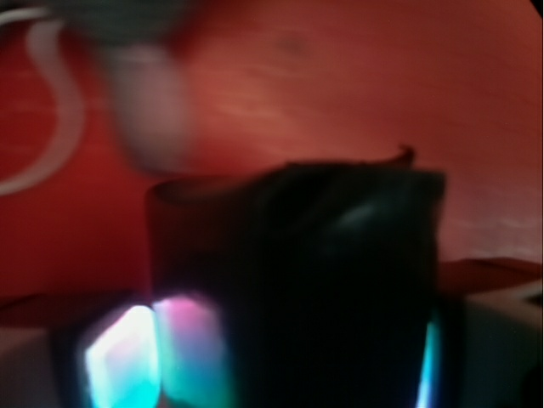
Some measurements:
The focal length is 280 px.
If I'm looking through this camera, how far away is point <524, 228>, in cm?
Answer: 8.5 centimeters
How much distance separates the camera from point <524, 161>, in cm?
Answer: 8.1 centimeters
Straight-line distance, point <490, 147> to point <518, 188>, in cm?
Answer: 1.8 centimeters
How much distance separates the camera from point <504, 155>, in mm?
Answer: 80 millimeters
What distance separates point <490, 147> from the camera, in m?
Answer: 0.079 meters
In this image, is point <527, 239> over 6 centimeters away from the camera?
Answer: yes
